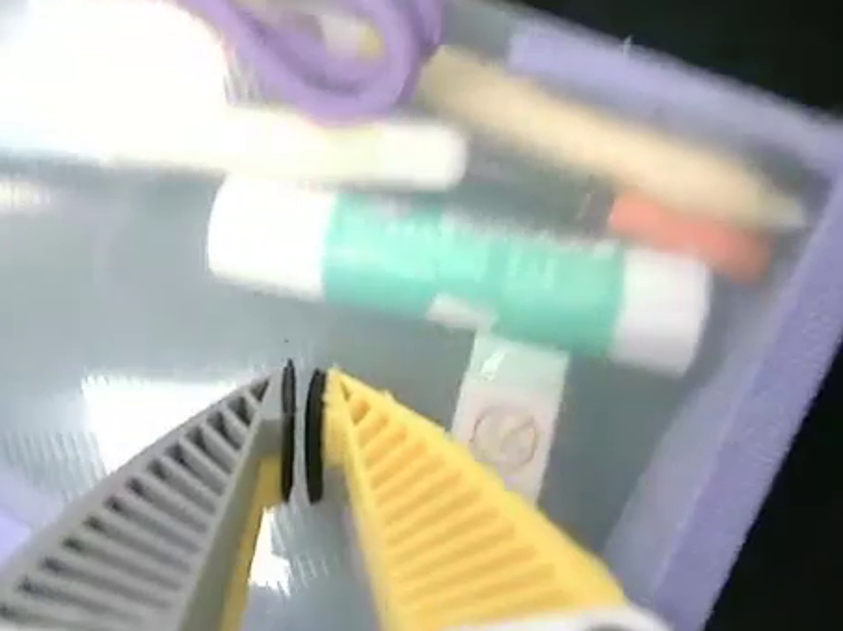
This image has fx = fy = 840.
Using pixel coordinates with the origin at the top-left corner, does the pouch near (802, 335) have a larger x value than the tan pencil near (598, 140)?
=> yes
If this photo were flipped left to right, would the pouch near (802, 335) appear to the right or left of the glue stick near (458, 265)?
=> left
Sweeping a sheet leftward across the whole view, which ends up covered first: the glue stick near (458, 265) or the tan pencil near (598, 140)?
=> the tan pencil
